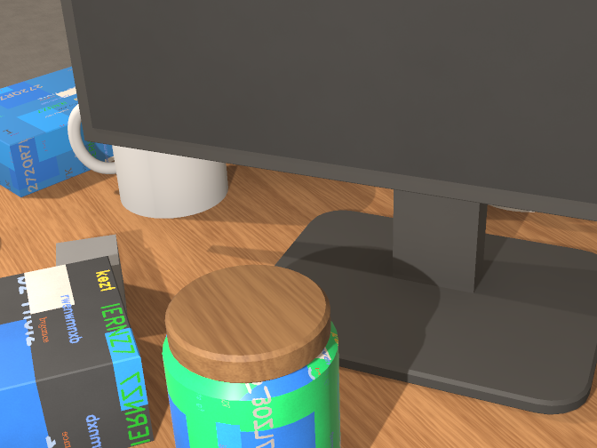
What's the z-distance of the spot at column 259, row 404 from the camera? Report lengths in centimeters.
=> approximately 38.4 cm
Tell me which of the spot at column 505, row 132 and the jar seen at column 252, row 361 is more distant from the lens.
=> the spot at column 505, row 132
Can you tell how far the monitor seen at column 442, row 149 is from the camera? Report lengths in centimeters.
=> approximately 53.4 cm
